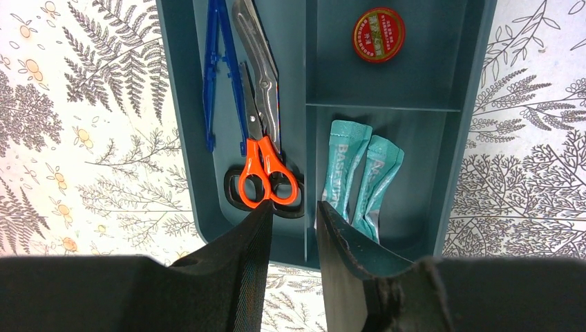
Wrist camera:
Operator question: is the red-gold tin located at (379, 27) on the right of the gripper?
yes
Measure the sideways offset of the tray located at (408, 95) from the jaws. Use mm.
right: 61 mm
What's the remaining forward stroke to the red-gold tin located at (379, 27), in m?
roughly 0.066 m
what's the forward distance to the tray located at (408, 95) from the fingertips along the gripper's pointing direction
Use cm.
roughly 5.3 cm
